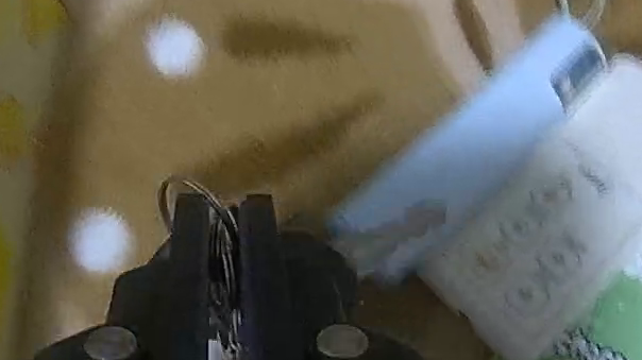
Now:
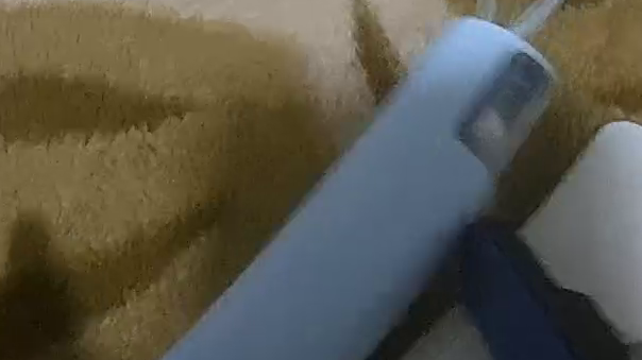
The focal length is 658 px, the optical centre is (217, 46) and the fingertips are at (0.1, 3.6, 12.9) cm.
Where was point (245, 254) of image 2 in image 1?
[402, 132]
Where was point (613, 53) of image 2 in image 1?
[614, 20]
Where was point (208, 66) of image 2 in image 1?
[363, 18]
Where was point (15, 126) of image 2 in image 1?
[239, 52]
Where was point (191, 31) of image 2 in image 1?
out of view
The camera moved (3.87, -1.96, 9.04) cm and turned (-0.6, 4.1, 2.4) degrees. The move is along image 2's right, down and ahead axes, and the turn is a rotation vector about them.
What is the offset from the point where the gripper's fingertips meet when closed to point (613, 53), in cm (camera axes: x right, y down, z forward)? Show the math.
Match in image 1: (614, 20)
Lens distortion: too large to triangulate
Estimated depth: about 13.6 cm
Right of the camera: about 9.4 cm
Down from the camera: about 0.2 cm
Offset = (right, down, depth) - fingertips = (9.4, 0.2, 13.6) - (0.1, 3.6, 12.9) = (9.3, -3.4, 0.7) cm
Between the fingers? no
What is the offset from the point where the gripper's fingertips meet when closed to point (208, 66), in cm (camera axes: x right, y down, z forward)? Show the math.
Match in image 1: (363, 18)
Lens distortion: small
Without the rotation = (363, 18) rotated by (0.6, -4.1, -2.4) degrees = (313, 6)
Shift in x = 313 - 208 = 105 px
Pixels from centre = 313 - 217 = 96 px
Depth = (focal length * move right - pixels from centre * move ahead) / shift = (658 * 3.87 - 96 * 9.04) / 105 = (2546.46 - 867.84) / 105 = 1678.62 / 105 = 16.0 cm
Right of the camera = (x - centre x) * depth / focal length = (208 - 217) * 16.0 / 658 = -0.2 cm
Down from the camera = (y - centre y) * depth / focal length = (66 - 46) * 16.0 / 658 = 0.5 cm
Offset = (right, down, depth) - fingertips = (-0.2, 0.5, 16.0) - (0.1, 3.6, 12.9) = (-0.3, -3.1, 3.1) cm
Between the fingers? no
